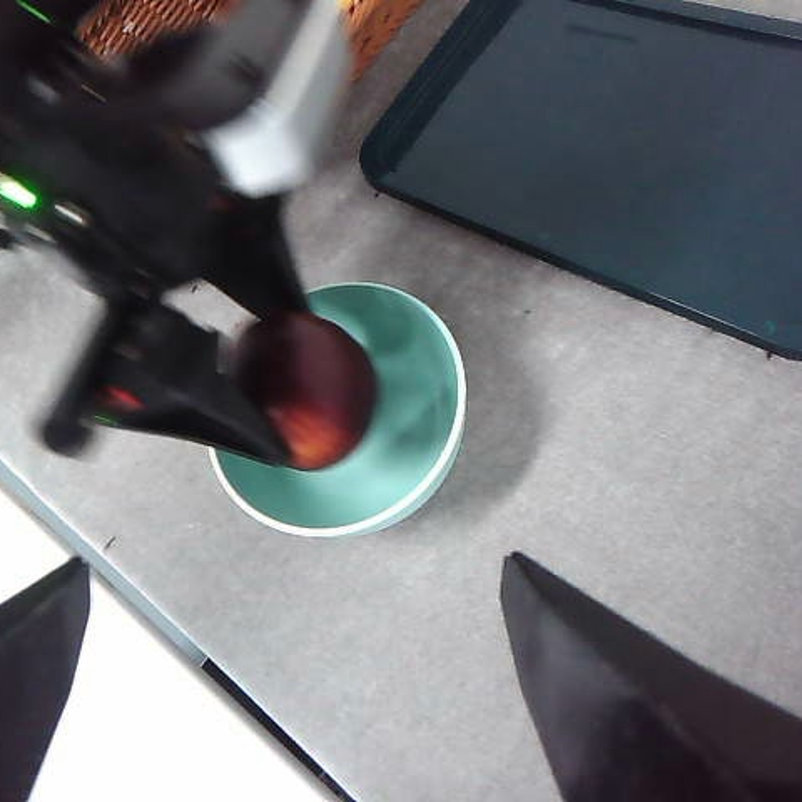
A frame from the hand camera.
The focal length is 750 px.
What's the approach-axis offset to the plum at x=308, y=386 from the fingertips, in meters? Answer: About 0.147 meters.
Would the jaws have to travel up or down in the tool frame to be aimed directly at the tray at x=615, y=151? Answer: For pointing at the tray at x=615, y=151, the required vertical shift in the end effector's frame is up.
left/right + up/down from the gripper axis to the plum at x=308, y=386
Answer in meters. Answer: The sideways and vertical offset from the gripper's axis to the plum at x=308, y=386 is 0.004 meters to the right and 0.021 meters down.
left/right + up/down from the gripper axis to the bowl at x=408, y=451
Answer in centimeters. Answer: Move 5.2 centimeters to the right and 7.7 centimeters down.
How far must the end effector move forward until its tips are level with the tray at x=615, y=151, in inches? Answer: Approximately 11.7 inches.
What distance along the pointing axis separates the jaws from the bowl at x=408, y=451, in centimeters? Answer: That'd be 21.2 centimeters.
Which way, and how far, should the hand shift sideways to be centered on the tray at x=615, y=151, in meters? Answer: That's 0.161 meters to the right.
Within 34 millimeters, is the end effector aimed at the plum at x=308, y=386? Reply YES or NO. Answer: YES
